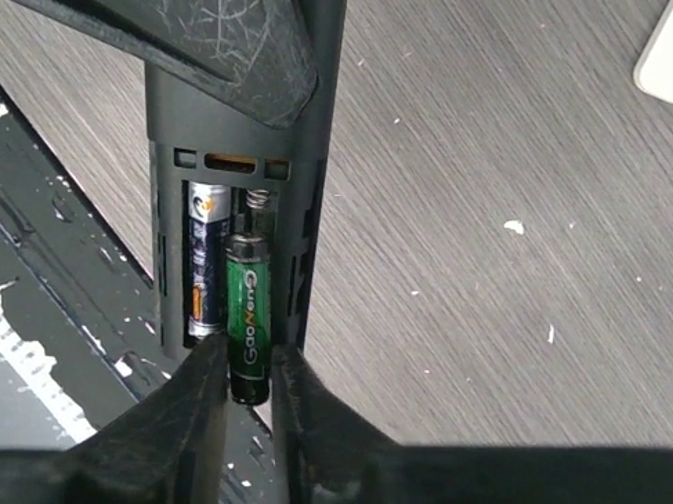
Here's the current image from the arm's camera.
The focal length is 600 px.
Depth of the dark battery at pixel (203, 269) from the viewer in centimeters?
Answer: Along the camera's viewing axis, the dark battery at pixel (203, 269) is 13.7 centimeters out.
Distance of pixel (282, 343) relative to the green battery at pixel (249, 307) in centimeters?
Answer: The distance separating the green battery at pixel (249, 307) and pixel (282, 343) is roughly 1.3 centimeters.
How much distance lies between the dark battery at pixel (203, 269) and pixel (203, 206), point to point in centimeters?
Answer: A straight line from the dark battery at pixel (203, 269) to pixel (203, 206) would be 1.6 centimeters long.
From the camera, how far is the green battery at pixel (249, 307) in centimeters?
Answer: From where the picture was taken, the green battery at pixel (249, 307) is about 13.5 centimeters away.
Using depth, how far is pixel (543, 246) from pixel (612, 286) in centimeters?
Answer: A string stretched from pixel (543, 246) to pixel (612, 286) would measure 4.1 centimeters.
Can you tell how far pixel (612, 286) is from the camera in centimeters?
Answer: The distance between the lens and pixel (612, 286) is 33.0 centimeters.
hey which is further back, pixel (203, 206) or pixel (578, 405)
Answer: Of pixel (203, 206) and pixel (578, 405), the one sitting further away is pixel (578, 405).
